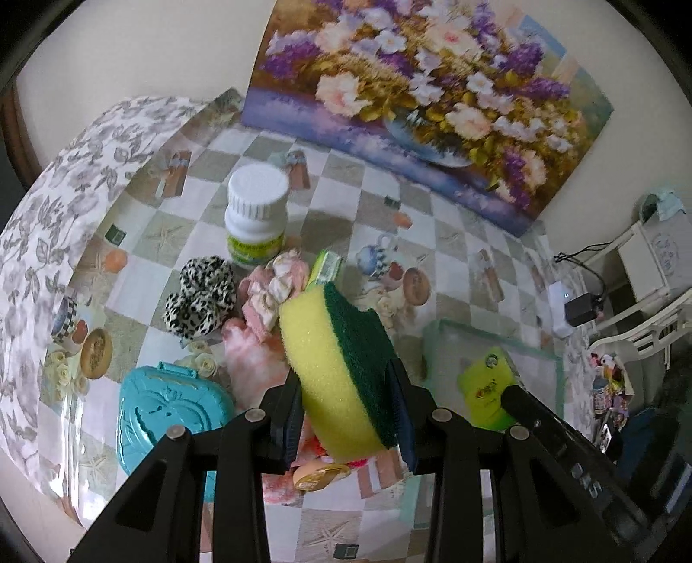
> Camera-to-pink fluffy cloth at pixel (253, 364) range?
approximately 19.4 centimetres
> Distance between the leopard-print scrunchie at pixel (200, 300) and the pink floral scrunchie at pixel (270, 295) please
approximately 6.2 centimetres
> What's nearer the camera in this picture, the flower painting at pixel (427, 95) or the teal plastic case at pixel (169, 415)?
the teal plastic case
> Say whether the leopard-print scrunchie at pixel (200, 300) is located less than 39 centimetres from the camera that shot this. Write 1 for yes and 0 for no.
1
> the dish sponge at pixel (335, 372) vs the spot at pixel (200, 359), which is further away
the spot at pixel (200, 359)
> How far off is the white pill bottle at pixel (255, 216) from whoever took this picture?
approximately 19.5 centimetres
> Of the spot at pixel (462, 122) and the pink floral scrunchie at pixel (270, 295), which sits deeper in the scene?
the spot at pixel (462, 122)
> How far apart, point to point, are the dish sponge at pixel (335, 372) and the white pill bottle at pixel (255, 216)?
approximately 15.1 centimetres
